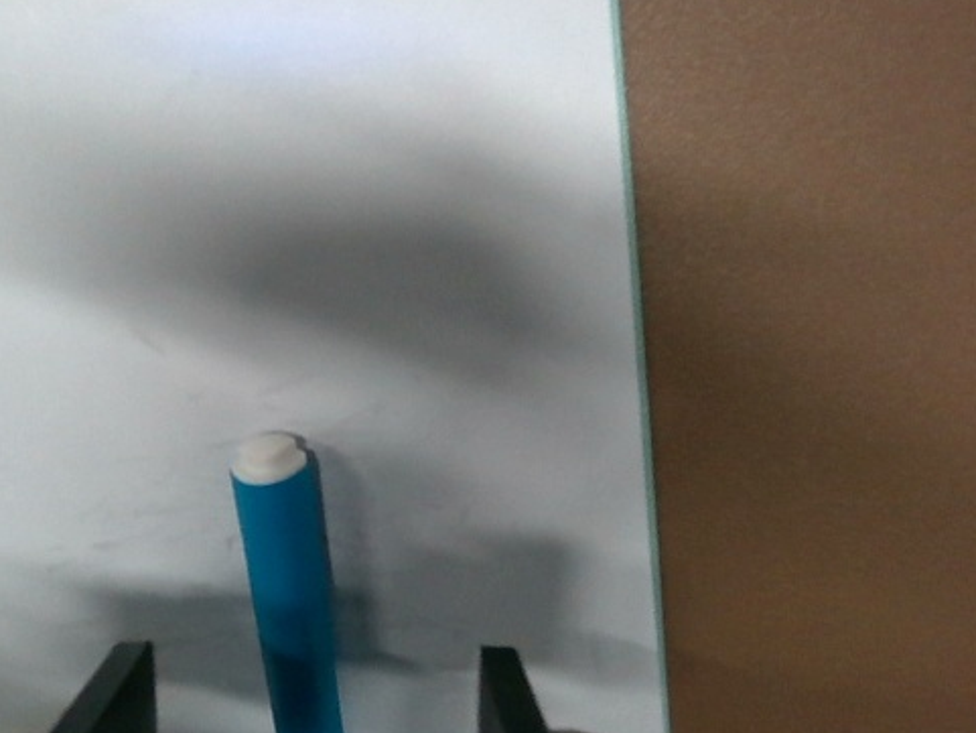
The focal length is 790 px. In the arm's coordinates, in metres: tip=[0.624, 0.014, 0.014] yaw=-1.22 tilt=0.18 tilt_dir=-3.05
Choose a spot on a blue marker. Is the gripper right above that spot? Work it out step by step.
Blue marker: at (285, 640)
Where the gripper would land: (324, 670)
Error right in the picture: about -0.008 m
Error up in the picture: about 0.008 m
Picture right, in the arm's axes = (cos(yaw), sin(yaw)) = (cos(-1.22), sin(-1.22)) = (0.344, -0.939)
Picture up, in the arm's axes = (-sin(yaw), cos(yaw)) = (0.939, 0.344)
Move = error right * picture right + error up * picture up = -0.008 * (0.344, -0.939) + 0.008 * (0.939, 0.344) = (0.005, 0.010) m
Target = tip + move = (0.624, 0.014) + (0.005, 0.010) = (0.629, 0.024) m
Distance to move = sqrt(0.005^2 + 0.010^2) = 0.011 m
Lined up (within 0.02 m)? 0.011 < 0.02, so yes
